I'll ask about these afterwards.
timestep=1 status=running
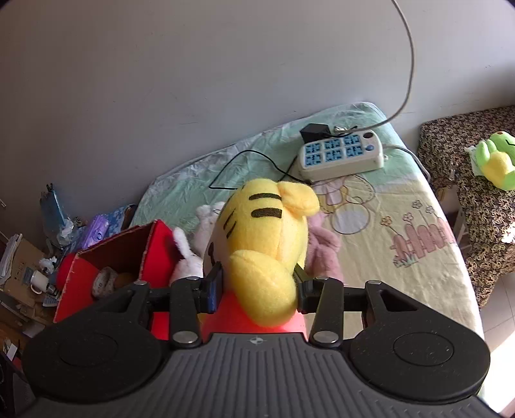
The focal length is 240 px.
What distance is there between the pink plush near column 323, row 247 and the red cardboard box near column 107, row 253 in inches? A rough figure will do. 17 inches
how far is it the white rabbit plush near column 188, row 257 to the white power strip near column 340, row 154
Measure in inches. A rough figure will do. 13 inches
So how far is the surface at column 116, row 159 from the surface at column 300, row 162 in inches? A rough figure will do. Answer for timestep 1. 27 inches
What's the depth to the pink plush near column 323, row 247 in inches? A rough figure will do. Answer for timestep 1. 12 inches
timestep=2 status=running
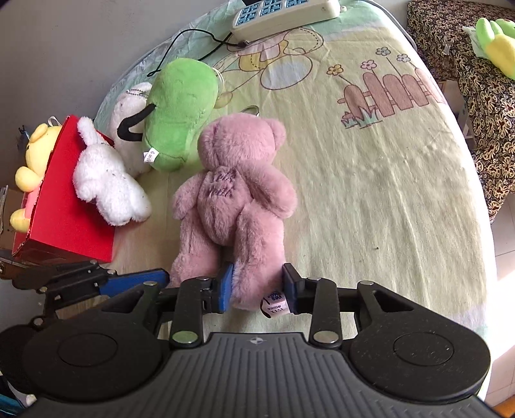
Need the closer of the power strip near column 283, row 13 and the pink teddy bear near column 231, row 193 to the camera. the pink teddy bear
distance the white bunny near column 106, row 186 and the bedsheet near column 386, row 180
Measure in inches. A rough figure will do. 11 inches
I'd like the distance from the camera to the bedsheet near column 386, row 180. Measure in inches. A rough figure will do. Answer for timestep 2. 6 inches
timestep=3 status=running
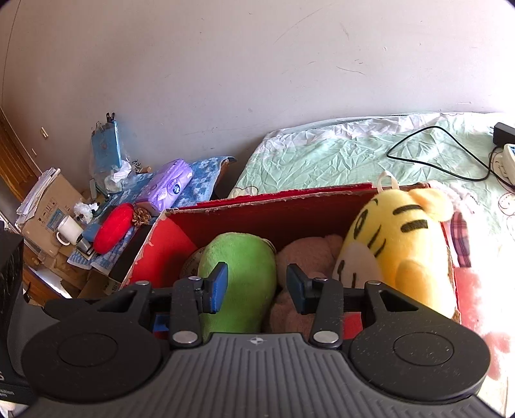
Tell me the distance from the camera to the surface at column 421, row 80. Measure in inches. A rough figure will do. 15 inches
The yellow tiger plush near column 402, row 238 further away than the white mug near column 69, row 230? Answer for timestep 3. no
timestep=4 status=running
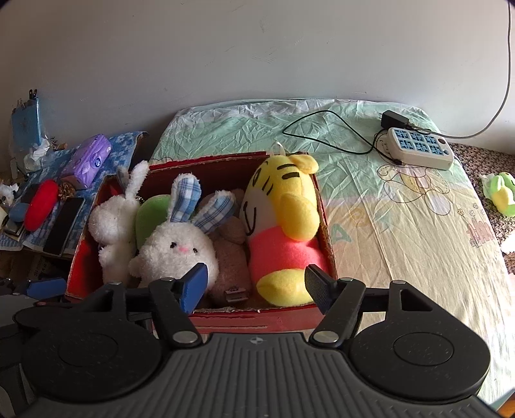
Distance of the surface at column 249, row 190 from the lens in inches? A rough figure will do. 10 inches
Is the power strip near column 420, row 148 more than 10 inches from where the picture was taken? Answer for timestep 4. yes
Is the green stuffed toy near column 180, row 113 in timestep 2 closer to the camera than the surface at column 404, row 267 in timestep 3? no
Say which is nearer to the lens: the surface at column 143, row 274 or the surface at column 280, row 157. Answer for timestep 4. the surface at column 143, row 274
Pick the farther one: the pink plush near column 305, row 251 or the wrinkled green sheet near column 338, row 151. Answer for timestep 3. the wrinkled green sheet
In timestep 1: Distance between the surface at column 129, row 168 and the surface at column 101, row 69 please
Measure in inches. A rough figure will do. 15 inches
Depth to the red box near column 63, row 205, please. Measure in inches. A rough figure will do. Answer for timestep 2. 9 inches
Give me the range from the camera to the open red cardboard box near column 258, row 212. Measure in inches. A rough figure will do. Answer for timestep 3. 9 inches
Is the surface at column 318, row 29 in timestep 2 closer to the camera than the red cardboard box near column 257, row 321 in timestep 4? no
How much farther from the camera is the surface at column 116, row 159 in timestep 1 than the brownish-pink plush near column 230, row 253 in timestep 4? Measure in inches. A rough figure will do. 20 inches
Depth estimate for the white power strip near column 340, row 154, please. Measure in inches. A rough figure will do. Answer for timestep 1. 17 inches
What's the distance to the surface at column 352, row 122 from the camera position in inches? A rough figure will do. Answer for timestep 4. 21 inches
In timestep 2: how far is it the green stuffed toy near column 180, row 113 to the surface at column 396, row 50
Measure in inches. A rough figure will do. 9 inches
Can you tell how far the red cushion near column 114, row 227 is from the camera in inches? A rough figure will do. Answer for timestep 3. 21 inches
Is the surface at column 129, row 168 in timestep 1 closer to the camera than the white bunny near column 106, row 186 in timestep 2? no
